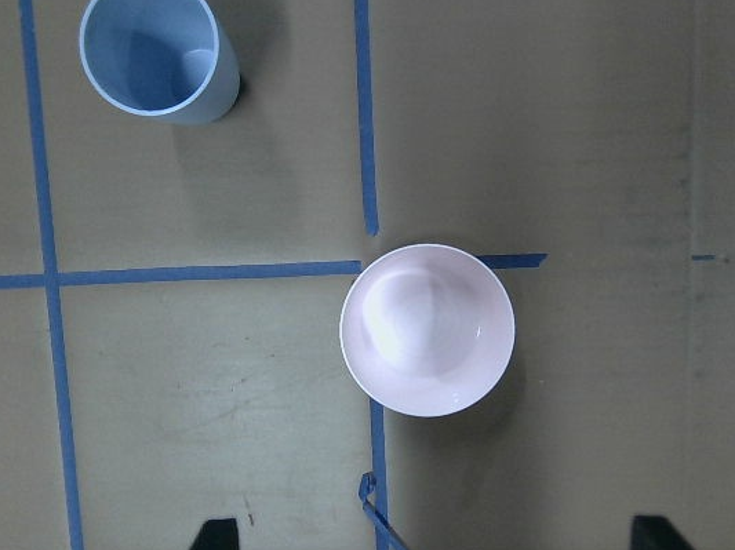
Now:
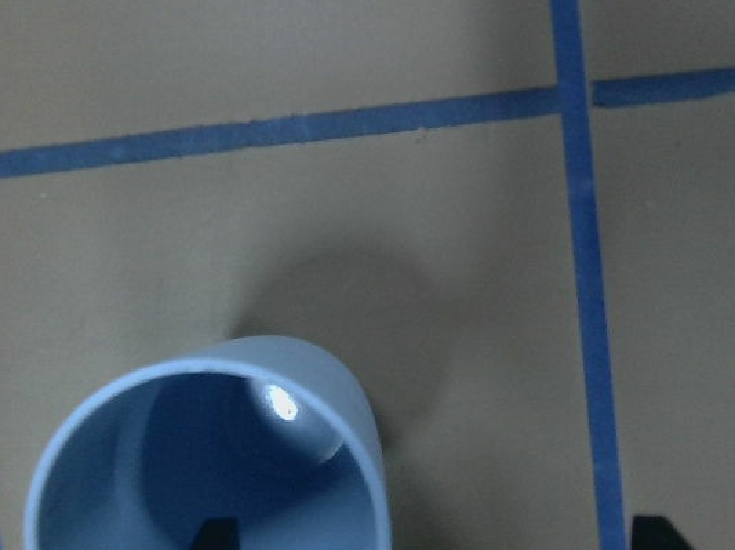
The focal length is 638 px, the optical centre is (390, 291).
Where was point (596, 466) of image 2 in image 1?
[360, 124]
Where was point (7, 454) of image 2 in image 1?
[53, 96]
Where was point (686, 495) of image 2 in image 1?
[405, 142]
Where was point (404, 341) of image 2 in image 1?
[264, 49]
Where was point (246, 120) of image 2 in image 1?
out of view
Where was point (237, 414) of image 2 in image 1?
[176, 80]
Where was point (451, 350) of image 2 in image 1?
[288, 56]
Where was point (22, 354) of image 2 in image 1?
[65, 42]
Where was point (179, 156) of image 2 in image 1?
out of view
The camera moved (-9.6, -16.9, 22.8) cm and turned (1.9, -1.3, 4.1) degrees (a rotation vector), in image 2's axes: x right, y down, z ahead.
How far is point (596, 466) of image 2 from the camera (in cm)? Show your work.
In image 1: (360, 124)
Lens distortion: small
Corrected for the turn = (360, 124) rotated by (-1.9, 1.3, -4.1) degrees = (364, 149)
Shift in y = 149 − 466 = -317 px
Pixels from centre = 149 − 291 = -142 px
Depth = (focal length × move down − pixels from centre × move ahead) ÷ shift = (638 × (-16.9) − (-142) × 22.8) ÷ (-317) = (-10782.2 − (-3237.6)) ÷ (-317) = -7544.6 ÷ (-317) = 23.8 cm
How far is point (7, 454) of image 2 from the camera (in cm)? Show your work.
In image 1: (53, 96)
Lens distortion: small
Corrected for the turn = (53, 96) rotated by (-1.9, 1.3, -4.1) degrees = (62, 144)
Shift in y = 144 − 454 = -310 px
Pixels from centre = 144 − 291 = -147 px
Depth = (focal length × move down − pixels from centre × move ahead) ÷ shift = (638 × (-16.9) − (-147) × 22.8) ÷ (-310) = (-10782.2 − (-3351.6)) ÷ (-310) = -7430.6 ÷ (-310) = 24.0 cm
